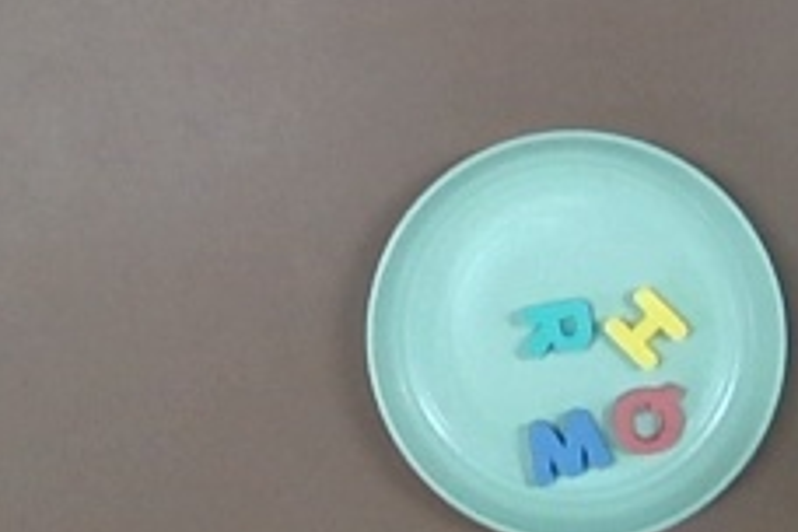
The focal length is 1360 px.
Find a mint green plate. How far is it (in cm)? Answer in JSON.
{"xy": [547, 218], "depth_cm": 67.3}
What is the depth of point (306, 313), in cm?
68.8
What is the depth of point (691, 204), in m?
0.66
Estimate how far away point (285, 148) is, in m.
0.69
